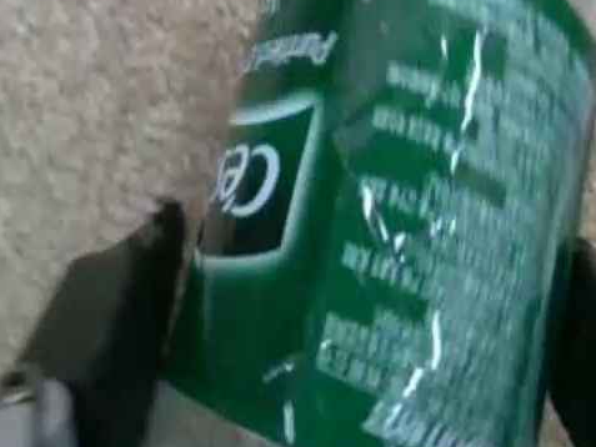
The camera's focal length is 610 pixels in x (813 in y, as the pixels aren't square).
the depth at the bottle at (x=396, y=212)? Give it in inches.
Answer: 3.4in
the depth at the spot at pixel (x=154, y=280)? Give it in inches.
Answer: 4.2in
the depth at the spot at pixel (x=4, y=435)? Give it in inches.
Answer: 2.9in
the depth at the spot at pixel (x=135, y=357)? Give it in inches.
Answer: 3.7in
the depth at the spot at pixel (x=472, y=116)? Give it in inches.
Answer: 3.5in
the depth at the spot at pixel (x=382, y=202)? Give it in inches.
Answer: 3.4in
